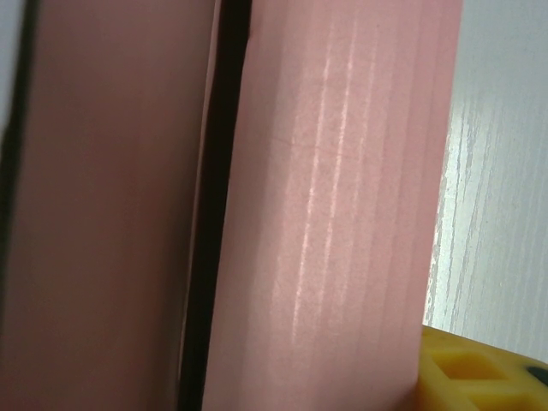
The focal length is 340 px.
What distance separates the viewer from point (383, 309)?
0.057m

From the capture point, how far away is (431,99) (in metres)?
0.059

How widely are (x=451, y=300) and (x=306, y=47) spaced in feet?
0.494

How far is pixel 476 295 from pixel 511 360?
0.351ft

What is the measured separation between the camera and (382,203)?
0.185ft

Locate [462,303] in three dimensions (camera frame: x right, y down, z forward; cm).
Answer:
(9.1, 4.7, 15.8)

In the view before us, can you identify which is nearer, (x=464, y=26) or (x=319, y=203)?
(x=319, y=203)

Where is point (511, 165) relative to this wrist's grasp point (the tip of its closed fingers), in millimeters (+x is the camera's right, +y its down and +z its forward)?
(113, -54, 66)

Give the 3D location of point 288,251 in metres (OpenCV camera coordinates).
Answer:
(0.003, 0.007, 0.052)

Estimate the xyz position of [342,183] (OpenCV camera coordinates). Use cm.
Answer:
(1.2, -0.4, 5.4)

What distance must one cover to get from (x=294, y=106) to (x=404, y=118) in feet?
0.066

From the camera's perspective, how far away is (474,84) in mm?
161

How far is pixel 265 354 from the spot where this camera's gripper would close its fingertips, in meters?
0.043

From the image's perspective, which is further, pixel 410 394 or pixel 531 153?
pixel 531 153

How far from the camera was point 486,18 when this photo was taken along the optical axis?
0.162 m

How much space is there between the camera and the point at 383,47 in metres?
0.055

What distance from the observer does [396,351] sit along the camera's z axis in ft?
0.190

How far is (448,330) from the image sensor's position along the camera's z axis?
6.23 inches

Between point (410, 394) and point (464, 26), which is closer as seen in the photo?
point (410, 394)

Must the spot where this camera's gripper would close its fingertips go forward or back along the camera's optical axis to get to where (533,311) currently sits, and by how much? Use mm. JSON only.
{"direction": "forward", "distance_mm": 65}

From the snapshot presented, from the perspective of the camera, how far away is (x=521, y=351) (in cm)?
15.8

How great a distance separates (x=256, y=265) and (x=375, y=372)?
0.028 m

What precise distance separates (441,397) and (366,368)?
12 millimetres

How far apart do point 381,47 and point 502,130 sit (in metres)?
0.141
